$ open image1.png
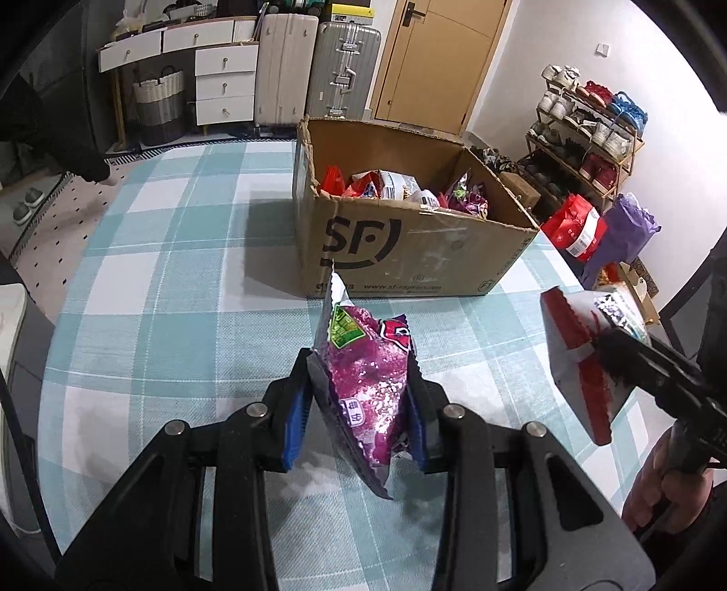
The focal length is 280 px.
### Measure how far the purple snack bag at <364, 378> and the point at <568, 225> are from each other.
1231 mm

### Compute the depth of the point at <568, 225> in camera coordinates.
905 mm

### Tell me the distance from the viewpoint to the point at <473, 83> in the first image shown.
2060 mm

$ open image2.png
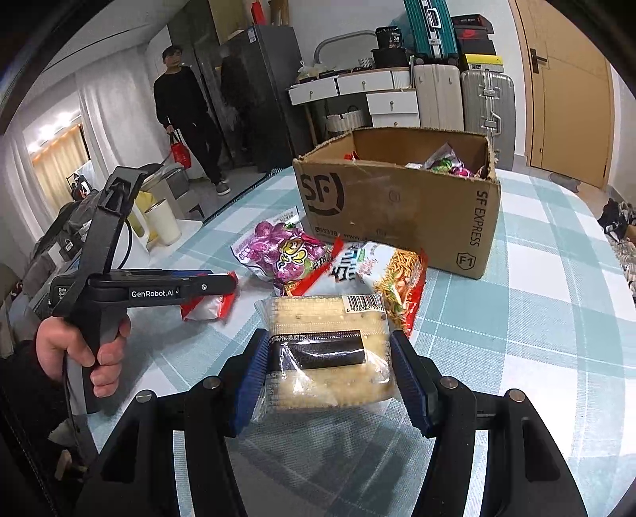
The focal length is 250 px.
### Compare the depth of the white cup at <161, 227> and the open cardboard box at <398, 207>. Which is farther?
The white cup

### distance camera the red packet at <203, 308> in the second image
227 mm

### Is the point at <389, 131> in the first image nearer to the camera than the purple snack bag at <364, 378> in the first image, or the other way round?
The purple snack bag at <364, 378> in the first image

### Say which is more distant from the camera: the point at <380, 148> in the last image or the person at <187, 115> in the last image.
The person at <187, 115> in the last image

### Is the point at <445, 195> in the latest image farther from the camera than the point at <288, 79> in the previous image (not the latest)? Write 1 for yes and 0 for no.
0

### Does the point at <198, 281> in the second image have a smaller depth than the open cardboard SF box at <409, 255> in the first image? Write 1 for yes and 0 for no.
1

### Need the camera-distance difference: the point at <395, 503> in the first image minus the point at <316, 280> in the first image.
-80 mm

